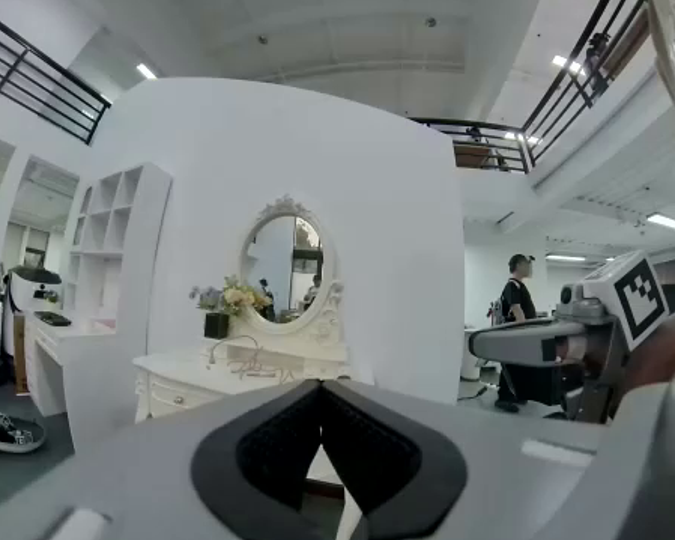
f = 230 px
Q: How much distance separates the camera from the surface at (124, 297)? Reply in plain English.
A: That's 1.09 m.
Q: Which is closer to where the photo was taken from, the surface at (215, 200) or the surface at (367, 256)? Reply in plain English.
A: The surface at (367, 256) sits closer.
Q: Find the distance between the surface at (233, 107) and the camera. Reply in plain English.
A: It's 1.44 m away.
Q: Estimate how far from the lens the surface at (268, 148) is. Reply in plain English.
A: 1.31 m or so.
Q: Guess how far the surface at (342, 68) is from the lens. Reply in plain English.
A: It's roughly 4.28 m from the lens.
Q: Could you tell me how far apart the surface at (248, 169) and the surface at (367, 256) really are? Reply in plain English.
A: About 0.93 m apart.
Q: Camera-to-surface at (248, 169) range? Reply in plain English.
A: That's 1.30 m.
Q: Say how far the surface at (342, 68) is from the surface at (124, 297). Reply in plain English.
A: About 6.05 m, straight-line.
